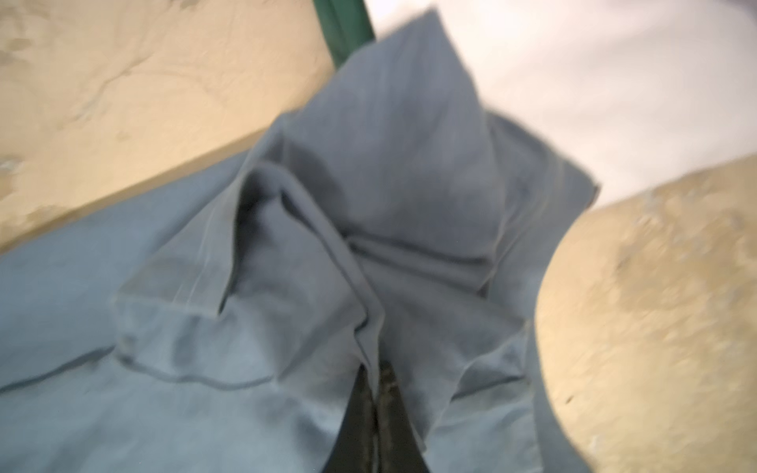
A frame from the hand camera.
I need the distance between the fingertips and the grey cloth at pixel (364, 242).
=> 56 mm.
